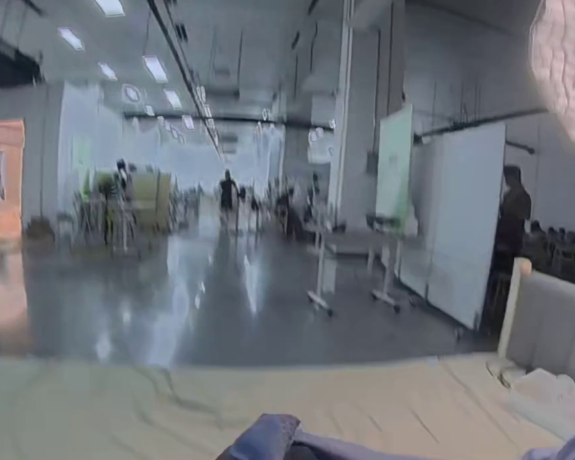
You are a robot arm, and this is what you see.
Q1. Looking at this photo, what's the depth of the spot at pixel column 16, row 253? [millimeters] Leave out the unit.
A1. 4809

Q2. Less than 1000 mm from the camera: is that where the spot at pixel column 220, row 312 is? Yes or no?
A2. no

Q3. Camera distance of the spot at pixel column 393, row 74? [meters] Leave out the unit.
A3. 6.161

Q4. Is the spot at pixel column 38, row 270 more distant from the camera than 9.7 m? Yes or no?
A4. no

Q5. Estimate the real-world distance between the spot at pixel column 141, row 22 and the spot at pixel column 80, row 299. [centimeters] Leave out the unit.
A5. 532.1

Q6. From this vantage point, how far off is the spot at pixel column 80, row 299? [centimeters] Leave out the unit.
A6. 319.6

